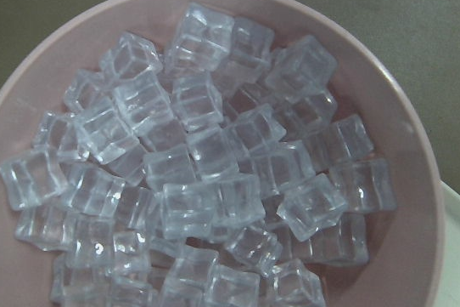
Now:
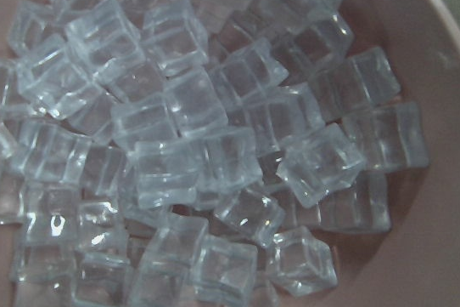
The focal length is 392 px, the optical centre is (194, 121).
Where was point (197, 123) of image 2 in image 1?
[213, 170]
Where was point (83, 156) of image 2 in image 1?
[118, 194]
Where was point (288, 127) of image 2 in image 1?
[286, 175]
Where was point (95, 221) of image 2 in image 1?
[124, 250]
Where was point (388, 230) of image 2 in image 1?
[366, 263]
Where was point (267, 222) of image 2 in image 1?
[268, 254]
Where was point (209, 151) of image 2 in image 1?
[222, 193]
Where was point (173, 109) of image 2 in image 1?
[195, 158]
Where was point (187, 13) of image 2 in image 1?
[208, 83]
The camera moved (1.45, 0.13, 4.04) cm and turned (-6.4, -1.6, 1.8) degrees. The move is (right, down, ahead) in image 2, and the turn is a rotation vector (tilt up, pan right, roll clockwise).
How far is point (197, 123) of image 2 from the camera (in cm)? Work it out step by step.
Match in image 1: (213, 170)
Lens distortion: small
Corrected for the turn = (213, 170) rotated by (6.4, 1.6, -1.8) degrees = (225, 125)
Disparity in x = 225 − 197 = 28 px
Pixels from centre = 225 − 194 = 31 px
Depth = (focal length × move right − pixels from centre × move ahead) / disparity = (392 × 1.45 − 31 × 4.04) / 28 = (568.4 − 125.24) / 28 = 443.16 / 28 = 15.8 cm
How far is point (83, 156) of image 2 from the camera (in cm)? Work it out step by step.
Match in image 1: (118, 194)
Lens distortion: small
Corrected for the turn = (118, 194) rotated by (6.4, 1.6, -1.8) degrees = (132, 151)
Disparity in x = 132 − 83 = 49 px
Pixels from centre = 132 − 194 = -62 px
Depth = (focal length × move right − pixels from centre × move ahead) / disparity = (392 × 1.45 − (-62) × 4.04) / 49 = (568.4 − (-250.48)) / 49 = 818.88 / 49 = 16.7 cm
